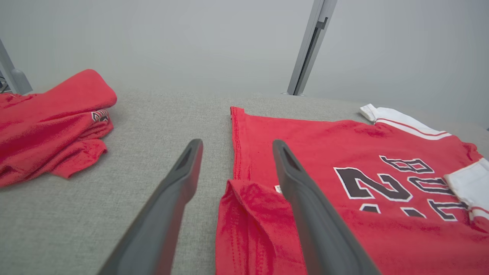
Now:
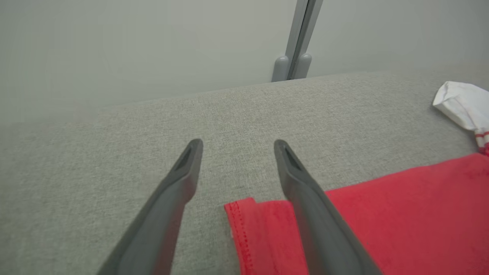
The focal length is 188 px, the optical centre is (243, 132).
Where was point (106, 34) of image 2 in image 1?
[174, 54]
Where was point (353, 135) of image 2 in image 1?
[301, 109]
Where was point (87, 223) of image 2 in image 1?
[169, 108]
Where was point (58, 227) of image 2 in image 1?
[156, 107]
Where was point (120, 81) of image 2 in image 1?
[170, 85]
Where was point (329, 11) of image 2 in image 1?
[318, 66]
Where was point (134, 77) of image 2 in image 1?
[180, 85]
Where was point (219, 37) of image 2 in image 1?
[243, 70]
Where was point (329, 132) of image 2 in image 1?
[289, 106]
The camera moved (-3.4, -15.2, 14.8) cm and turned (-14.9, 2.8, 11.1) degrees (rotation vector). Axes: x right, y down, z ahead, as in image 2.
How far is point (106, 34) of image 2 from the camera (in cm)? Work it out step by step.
Same point in image 1: (174, 54)
Lens distortion: too large to triangulate
Depth by eye ~ 37.4 cm
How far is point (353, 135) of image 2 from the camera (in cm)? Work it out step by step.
Same point in image 1: (301, 109)
Lens distortion: small
Without the rotation = (301, 109) rotated by (14.9, -2.8, -11.1) degrees = (284, 47)
Disparity in y = 47 - 135 = -88 px
Pixels from centre = 47 - 132 = -85 px
Depth = (focal length * move down - pixels from centre * move ahead) / disparity = (188 * (-15.2) - (-85) * 14.8) / (-88) = (-2857.6 - (-1258)) / (-88) = -1599.6 / (-88) = 18.2 cm
